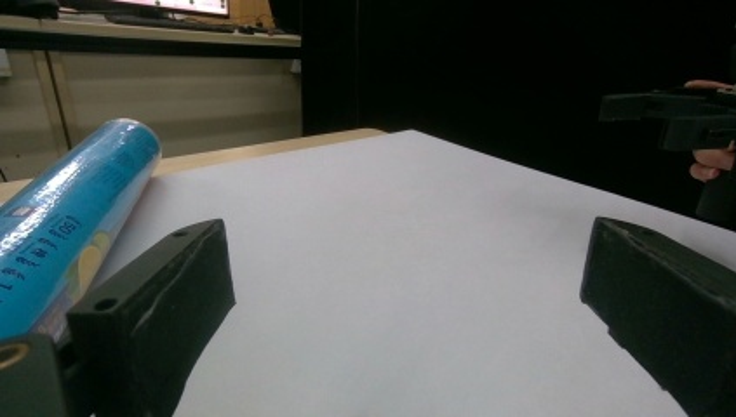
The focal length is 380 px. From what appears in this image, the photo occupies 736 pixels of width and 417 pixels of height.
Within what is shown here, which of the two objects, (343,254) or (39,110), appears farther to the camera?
(39,110)

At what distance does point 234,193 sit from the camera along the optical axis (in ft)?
1.25

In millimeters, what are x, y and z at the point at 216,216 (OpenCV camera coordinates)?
(-136, 7, 339)

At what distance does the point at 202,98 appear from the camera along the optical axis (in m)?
1.50

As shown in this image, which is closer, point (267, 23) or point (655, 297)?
point (655, 297)

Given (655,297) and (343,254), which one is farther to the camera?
(343,254)

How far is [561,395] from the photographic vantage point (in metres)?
0.21

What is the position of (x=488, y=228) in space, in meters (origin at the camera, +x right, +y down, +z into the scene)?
(0.121, 0.020, 0.382)

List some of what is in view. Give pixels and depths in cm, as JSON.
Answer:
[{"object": "roll", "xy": [66, 230], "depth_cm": 20.8}]

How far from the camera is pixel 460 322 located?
0.828 ft

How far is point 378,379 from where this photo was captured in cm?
20.4

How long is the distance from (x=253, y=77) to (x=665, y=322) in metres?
1.75

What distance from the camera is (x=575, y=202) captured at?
1.548ft

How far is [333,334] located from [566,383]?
0.14 meters

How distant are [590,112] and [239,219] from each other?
71.9cm

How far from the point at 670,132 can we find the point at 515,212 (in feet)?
0.57

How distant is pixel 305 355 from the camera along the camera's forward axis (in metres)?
0.21

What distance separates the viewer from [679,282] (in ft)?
0.22
